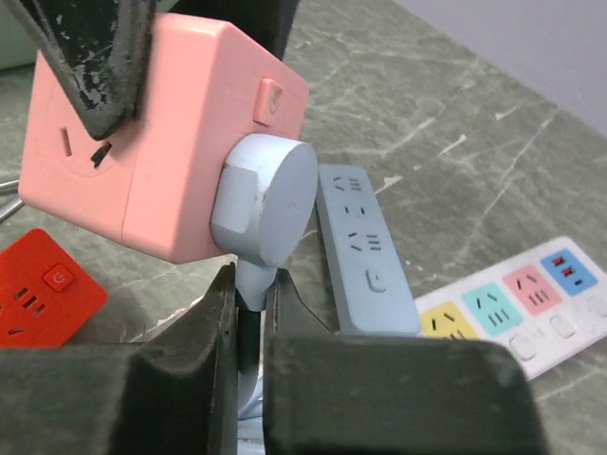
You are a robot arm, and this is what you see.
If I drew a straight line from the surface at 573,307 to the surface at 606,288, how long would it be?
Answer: Roughly 4.0 cm.
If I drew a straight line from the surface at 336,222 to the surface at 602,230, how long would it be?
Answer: Roughly 28.0 cm.
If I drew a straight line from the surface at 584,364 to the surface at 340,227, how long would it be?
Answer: Roughly 21.2 cm.
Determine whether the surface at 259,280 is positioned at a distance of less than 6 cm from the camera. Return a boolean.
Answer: false
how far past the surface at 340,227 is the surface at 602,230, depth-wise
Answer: The surface at 602,230 is 9.6 cm farther back.
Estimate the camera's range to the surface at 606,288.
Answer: It's roughly 33.2 cm from the lens.
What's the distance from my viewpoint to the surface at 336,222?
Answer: That's 32.1 cm.
